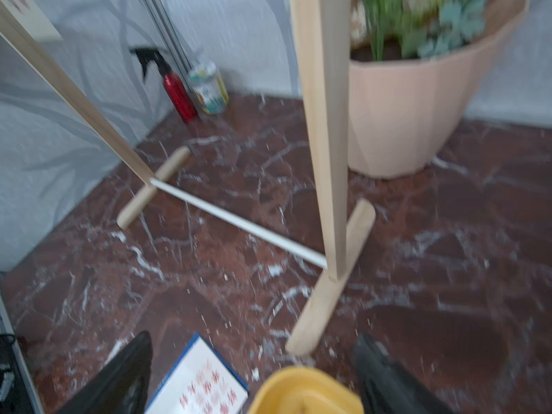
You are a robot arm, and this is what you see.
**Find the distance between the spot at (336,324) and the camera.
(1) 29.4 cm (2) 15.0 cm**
1

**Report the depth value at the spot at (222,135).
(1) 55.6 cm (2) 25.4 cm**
1

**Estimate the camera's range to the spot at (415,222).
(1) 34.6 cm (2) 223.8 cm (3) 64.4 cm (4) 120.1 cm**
1

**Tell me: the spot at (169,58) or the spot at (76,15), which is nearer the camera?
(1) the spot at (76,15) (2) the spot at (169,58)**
1

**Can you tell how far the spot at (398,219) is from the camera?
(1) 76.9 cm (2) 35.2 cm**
2

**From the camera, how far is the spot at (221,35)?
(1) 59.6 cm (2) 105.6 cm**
1

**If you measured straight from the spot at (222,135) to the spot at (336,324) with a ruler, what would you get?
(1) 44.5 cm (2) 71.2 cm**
1

